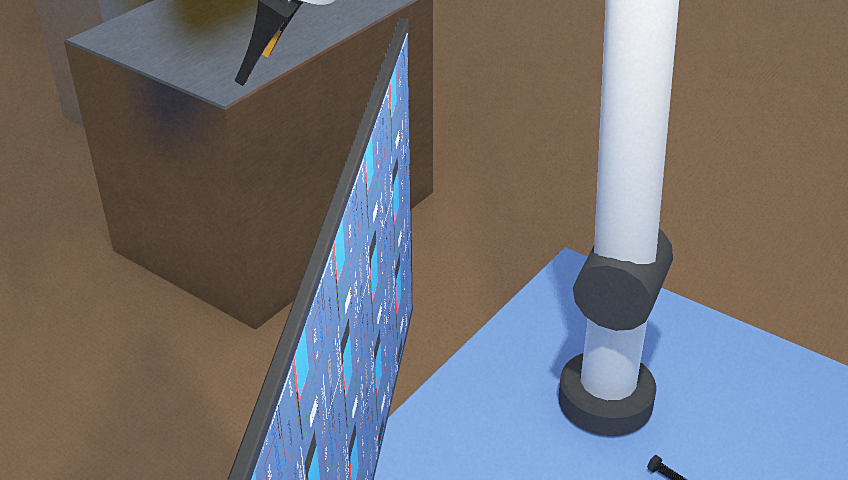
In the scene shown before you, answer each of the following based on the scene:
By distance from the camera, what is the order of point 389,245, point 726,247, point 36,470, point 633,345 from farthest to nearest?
1. point 726,247
2. point 36,470
3. point 633,345
4. point 389,245

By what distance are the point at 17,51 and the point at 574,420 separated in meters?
2.65

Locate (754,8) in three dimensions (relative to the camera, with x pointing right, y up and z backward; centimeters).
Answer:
(108.5, 76.0, -342.5)

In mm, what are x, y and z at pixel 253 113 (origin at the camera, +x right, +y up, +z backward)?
(-316, 234, -1934)

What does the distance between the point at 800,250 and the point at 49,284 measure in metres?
1.70

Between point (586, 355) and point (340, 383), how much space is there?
1.488ft

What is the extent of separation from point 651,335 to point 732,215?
1.40 m

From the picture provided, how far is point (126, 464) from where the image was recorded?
6.264 feet

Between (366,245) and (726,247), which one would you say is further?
(726,247)

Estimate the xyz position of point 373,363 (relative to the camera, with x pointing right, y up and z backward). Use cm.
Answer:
(-3.9, -9.6, -81.0)

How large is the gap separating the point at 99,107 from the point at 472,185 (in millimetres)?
934

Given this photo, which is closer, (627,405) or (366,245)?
(366,245)

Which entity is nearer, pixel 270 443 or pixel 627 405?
pixel 270 443

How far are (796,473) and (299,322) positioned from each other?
691mm

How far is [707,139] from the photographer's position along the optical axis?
2.79 meters

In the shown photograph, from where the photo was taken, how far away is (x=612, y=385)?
107.0 cm

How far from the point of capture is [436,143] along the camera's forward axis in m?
2.78

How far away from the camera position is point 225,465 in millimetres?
1906

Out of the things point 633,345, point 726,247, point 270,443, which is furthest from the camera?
point 726,247

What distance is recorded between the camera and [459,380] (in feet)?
3.79

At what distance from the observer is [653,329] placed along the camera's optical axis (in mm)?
1221

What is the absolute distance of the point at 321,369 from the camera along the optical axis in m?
0.62

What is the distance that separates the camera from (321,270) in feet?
1.95
